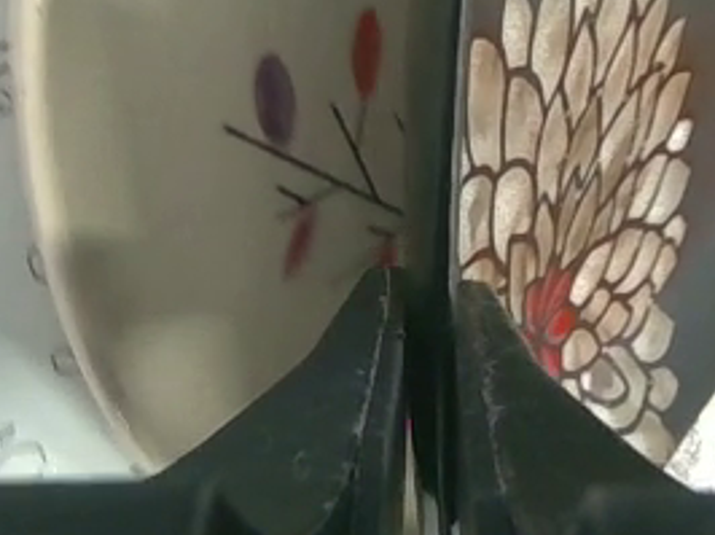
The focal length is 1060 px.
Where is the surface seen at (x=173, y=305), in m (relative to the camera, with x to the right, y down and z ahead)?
(-0.026, 0.005, 0.152)

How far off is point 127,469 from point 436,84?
0.082 m

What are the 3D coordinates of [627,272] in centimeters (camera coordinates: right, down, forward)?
(5.3, 0.1, 20.5)

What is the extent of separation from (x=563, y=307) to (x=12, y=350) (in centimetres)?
9.5

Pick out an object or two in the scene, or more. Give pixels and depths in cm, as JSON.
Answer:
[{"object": "pale round plate", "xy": [205, 84], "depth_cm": 14.4}]

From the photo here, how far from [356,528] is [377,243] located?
0.329 feet

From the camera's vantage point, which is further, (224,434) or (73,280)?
(73,280)

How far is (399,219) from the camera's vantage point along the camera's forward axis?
7.21 inches

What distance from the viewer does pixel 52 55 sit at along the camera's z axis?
124 millimetres

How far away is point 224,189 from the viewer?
0.152 m

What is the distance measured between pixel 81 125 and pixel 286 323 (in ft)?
0.171

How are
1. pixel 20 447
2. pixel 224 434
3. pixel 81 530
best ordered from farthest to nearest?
pixel 20 447, pixel 224 434, pixel 81 530

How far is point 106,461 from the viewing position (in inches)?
6.41

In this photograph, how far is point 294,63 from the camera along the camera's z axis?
0.155 metres

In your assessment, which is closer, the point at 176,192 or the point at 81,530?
the point at 81,530

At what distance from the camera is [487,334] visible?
0.380ft

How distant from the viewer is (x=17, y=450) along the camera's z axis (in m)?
0.150

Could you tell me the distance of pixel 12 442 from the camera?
149 mm
